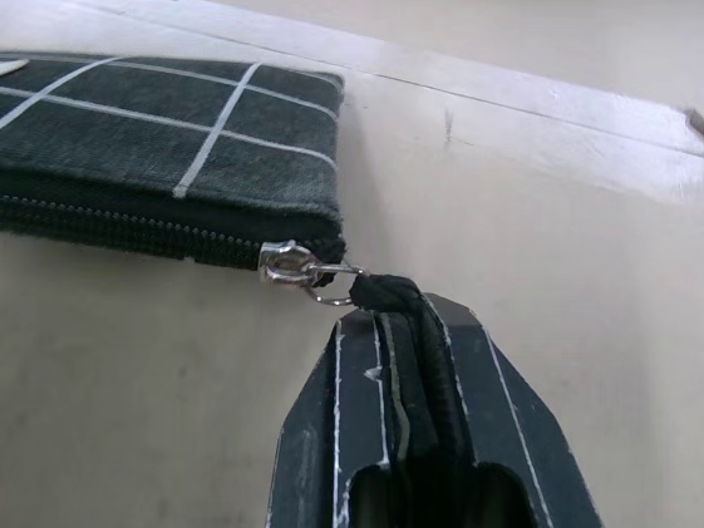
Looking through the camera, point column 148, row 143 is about 12.2 centimeters away.
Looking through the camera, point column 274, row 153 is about 12.8 centimeters away.
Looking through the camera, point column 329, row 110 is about 15.6 centimeters away.
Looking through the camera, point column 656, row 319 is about 14.4 centimeters away.
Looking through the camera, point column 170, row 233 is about 10.6 centimeters away.
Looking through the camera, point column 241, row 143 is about 12.9 centimeters away.
